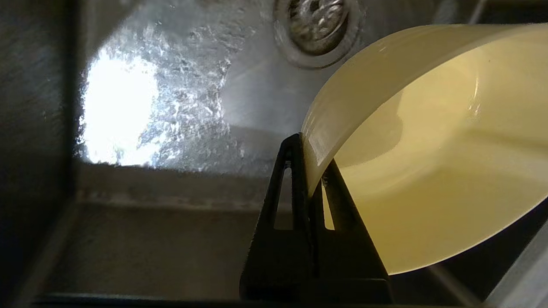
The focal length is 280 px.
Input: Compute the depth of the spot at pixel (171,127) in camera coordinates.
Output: about 33.6 centimeters
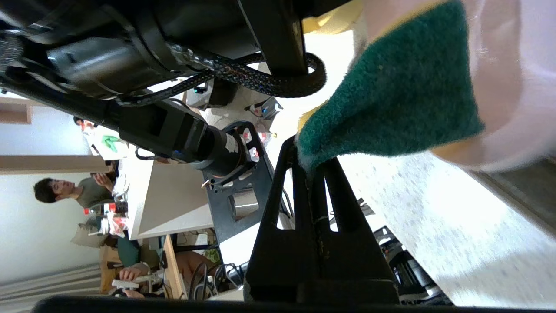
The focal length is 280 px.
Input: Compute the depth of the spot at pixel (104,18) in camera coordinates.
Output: about 13.8 centimeters
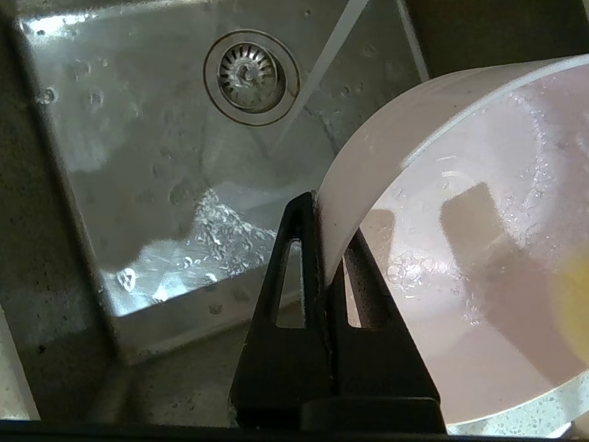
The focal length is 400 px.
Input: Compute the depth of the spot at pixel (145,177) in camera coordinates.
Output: about 44.1 centimeters
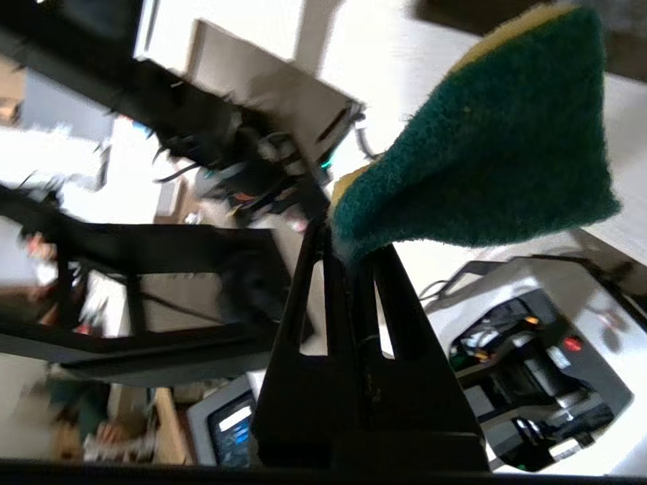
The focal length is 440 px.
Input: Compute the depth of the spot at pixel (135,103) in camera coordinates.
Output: about 51.5 centimeters
